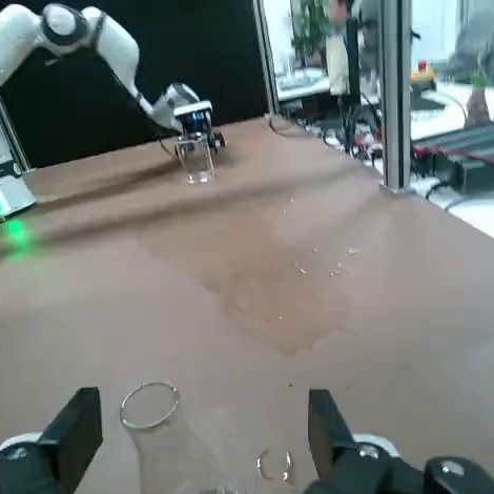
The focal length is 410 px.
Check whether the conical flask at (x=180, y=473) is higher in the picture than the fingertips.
No.
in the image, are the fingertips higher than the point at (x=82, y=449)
Yes.
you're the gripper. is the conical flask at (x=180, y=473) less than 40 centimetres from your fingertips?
Yes.
